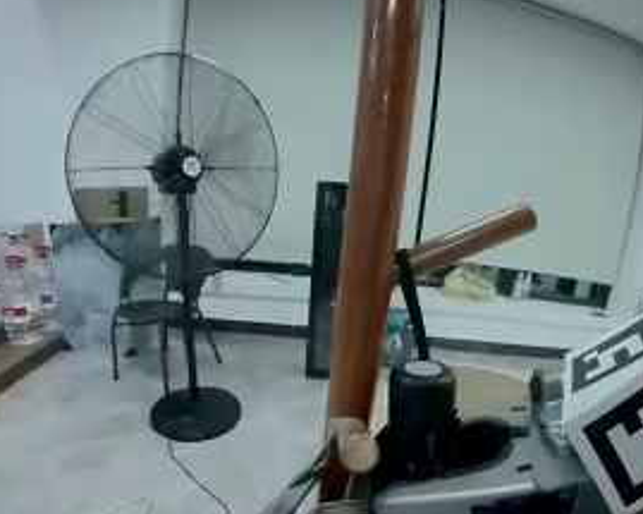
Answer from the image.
What distance separates the point at (338, 82) from the camera in m? Use a full sentence.
The z-distance from the camera to the point at (338, 82) is 2.43 m.

What's the camera's distance to the pole at (397, 89) in m? Use a full sentence.
From the lens, the pole at (397, 89) is about 0.18 m away.

Distance of the point at (603, 118) from the lens in m? Use a full sentence.
The camera sees the point at (603, 118) at a depth of 2.32 m.

